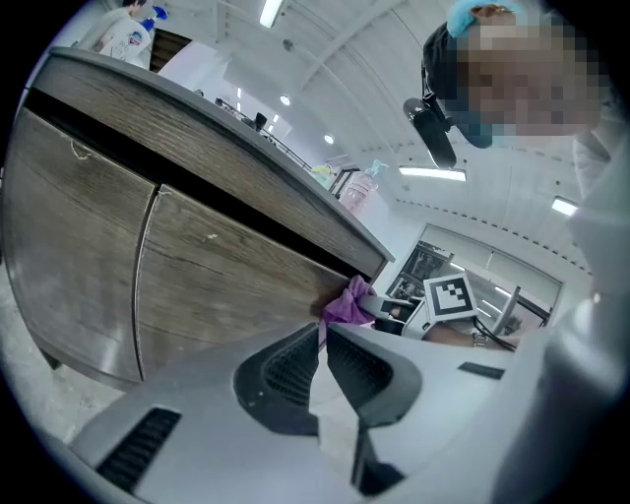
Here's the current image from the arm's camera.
Guess how far the cloth at (x=347, y=303) is from the lens. No need to be exact.
The camera is 25 cm from the cloth at (x=347, y=303).
Estimate the camera's range to the point at (x=379, y=307). No need to be exact.
Roughly 22 cm from the viewpoint.
Of the two, the point at (x=428, y=223) and the point at (x=278, y=163), which is closest to the camera?
Closer: the point at (x=278, y=163)
how far between the point at (x=263, y=316) and the cloth at (x=347, y=303)
No need to be exact.
Looks like 14 cm.
camera to the point at (x=248, y=173) longer than camera to the point at (x=364, y=218)?
No.
Can you measure the point at (x=278, y=163) to the point at (x=428, y=223)? No need to be exact.
About 422 cm.
what is distance of the point at (x=211, y=269) to the camera
No need to be exact.
Estimated at 16 cm.
